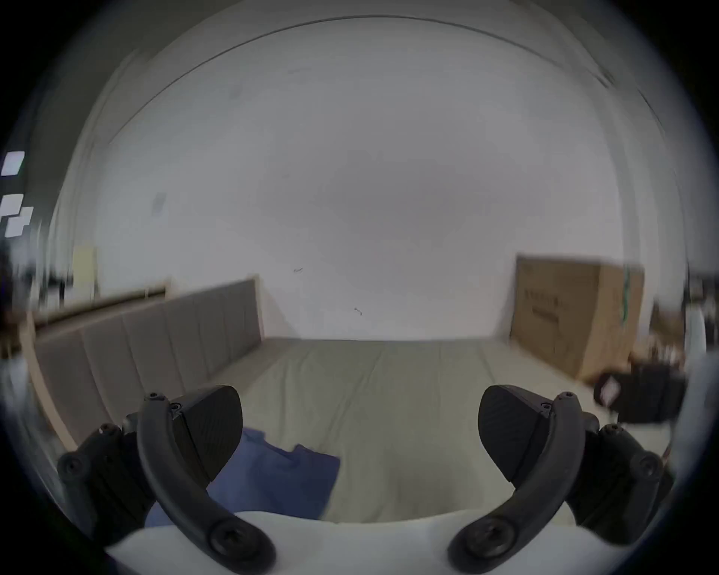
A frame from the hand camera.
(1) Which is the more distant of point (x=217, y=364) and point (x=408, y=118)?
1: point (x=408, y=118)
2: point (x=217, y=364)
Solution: 1
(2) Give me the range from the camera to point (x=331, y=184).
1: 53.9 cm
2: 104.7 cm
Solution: 2
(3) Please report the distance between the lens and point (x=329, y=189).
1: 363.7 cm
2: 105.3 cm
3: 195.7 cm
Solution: 2
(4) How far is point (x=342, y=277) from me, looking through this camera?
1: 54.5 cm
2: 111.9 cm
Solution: 2
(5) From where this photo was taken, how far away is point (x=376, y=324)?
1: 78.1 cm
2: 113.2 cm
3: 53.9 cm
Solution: 2
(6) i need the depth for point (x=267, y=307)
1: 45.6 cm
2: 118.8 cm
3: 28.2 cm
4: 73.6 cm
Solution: 2
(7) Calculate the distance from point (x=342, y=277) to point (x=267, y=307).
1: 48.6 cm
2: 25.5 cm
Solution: 1
